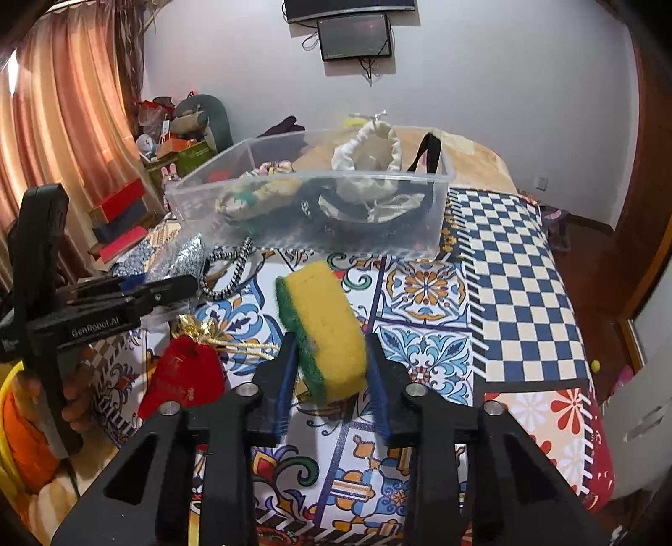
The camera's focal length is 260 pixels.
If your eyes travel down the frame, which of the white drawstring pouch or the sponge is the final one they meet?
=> The sponge
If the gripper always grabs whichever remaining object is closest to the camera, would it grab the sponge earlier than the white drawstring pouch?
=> Yes
